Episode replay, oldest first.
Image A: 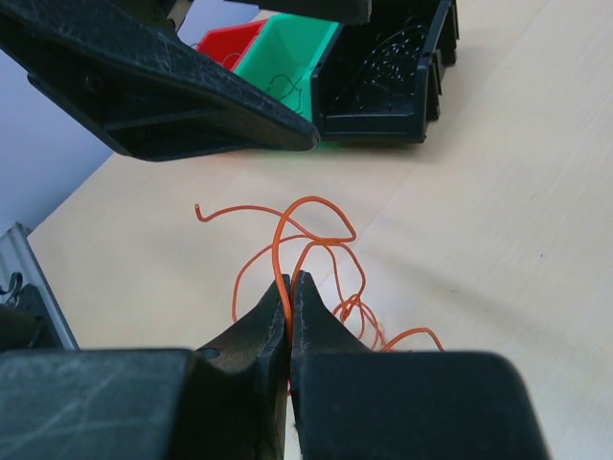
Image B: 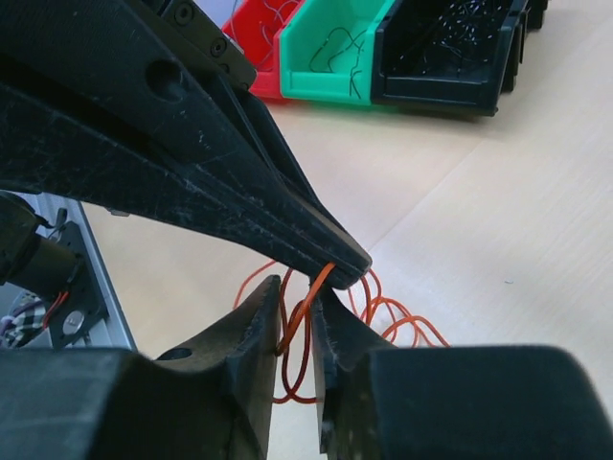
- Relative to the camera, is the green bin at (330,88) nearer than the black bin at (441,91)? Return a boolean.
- false
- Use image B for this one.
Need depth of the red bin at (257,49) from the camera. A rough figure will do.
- 53 cm
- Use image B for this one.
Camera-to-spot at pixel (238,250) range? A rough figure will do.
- 39 cm
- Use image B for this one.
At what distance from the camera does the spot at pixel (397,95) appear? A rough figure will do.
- 36 cm
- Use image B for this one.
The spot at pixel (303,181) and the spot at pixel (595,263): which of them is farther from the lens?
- the spot at pixel (595,263)
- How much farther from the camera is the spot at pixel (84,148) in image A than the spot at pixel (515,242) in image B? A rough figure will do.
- 40 cm
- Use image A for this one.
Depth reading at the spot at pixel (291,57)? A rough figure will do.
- 53 cm
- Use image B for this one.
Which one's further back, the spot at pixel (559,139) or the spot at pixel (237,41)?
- the spot at pixel (237,41)
